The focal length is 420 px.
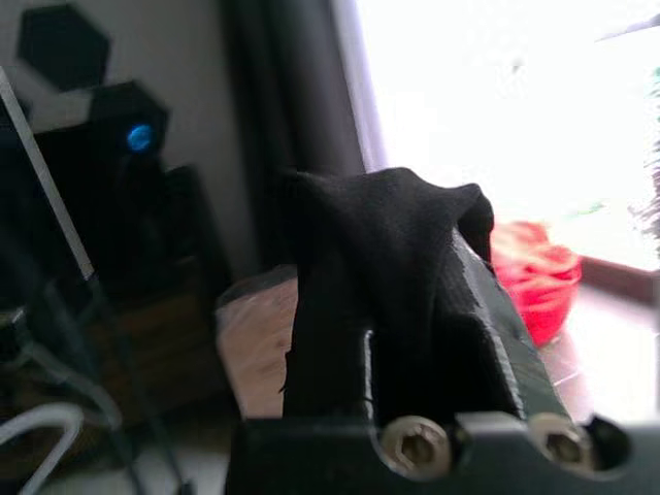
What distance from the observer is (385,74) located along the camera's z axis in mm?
1113

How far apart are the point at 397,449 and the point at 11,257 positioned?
91.6 cm

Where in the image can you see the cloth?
[382,267]

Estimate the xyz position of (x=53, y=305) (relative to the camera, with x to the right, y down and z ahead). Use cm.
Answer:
(-48.9, 11.2, 73.0)

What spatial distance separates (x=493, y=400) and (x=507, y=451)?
18 mm

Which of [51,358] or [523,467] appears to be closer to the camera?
[523,467]

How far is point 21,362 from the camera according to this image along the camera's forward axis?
2.577 ft

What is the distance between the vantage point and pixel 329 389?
8.2cm

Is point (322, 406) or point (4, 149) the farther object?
point (4, 149)

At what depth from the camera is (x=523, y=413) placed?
0.073 metres

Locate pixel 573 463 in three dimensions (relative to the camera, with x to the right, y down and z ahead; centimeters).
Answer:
(3.7, 3.4, 6.2)

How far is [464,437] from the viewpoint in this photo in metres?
0.062

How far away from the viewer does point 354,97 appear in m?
1.083

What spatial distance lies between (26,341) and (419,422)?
0.896 m

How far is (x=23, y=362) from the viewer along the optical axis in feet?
2.573

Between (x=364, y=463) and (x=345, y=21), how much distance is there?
1142 mm

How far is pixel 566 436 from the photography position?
65 millimetres

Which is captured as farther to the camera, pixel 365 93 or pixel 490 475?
pixel 365 93
